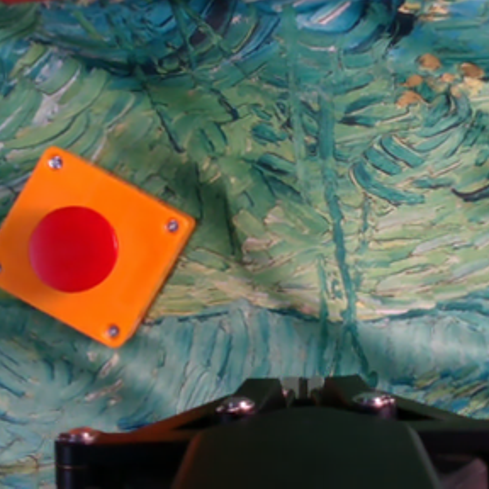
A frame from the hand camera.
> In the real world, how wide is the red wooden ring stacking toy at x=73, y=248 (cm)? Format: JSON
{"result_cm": 3.9}
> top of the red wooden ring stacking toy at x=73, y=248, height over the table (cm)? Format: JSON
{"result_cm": 8.3}
